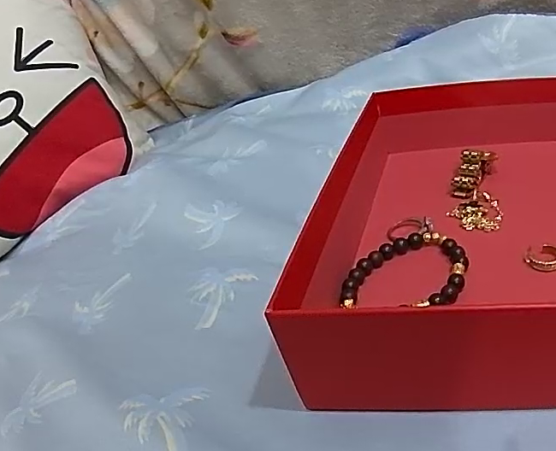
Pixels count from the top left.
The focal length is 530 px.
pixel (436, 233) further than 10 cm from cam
Yep

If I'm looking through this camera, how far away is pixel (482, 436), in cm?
Its depth is about 15 cm.

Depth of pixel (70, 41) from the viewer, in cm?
About 52 cm.

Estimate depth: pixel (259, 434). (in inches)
It's roughly 7 in from the lens.

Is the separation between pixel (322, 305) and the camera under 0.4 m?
Yep

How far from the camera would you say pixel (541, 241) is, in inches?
9 in or so.

